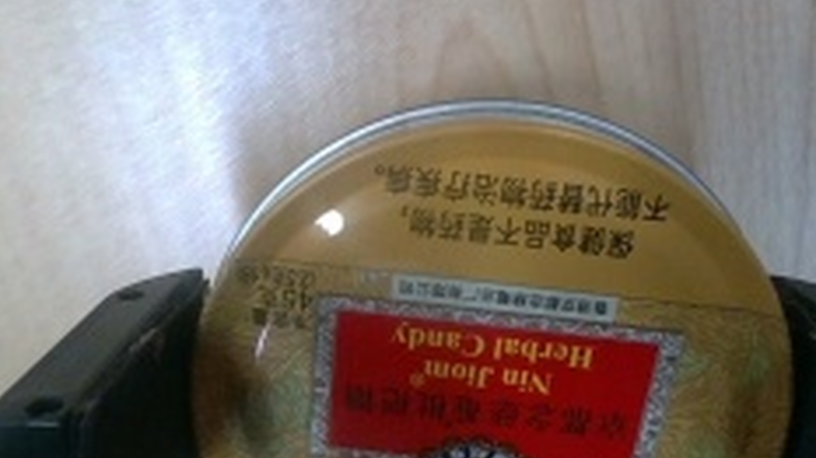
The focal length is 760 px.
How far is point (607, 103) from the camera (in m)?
0.107
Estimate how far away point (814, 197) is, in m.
0.110
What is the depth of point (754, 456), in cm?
8.3
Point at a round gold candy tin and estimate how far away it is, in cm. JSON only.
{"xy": [492, 351], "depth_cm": 7.9}
